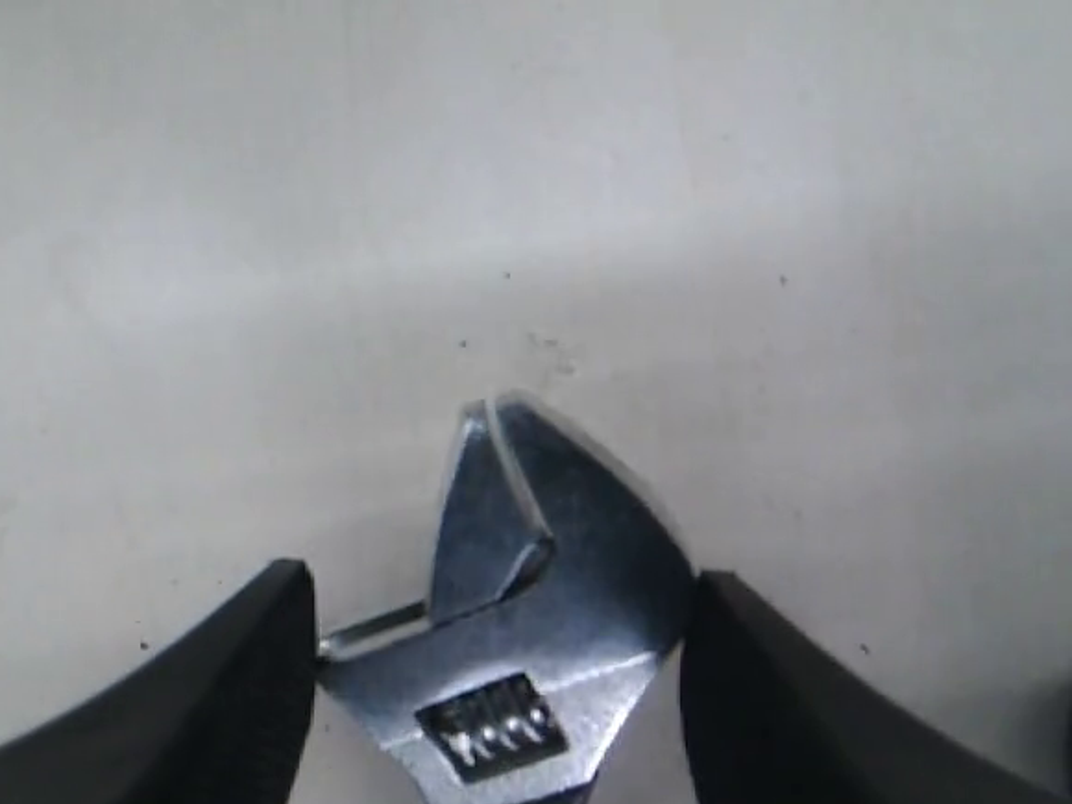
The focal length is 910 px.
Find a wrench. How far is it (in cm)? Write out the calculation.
Position in the image: (507, 688)
Edges: (424, 794), (624, 472)
Span in pixels = √((624 − 424)² + (794 − 472)²) = 379 px
Actual span ≈ 4.8 cm
Depth = focal length × actual span ÷ span in pixels = 910 × 4.8 ÷ 379 = 11.5 cm
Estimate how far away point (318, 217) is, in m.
0.151
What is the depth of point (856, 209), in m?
0.146
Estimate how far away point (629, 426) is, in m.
0.152
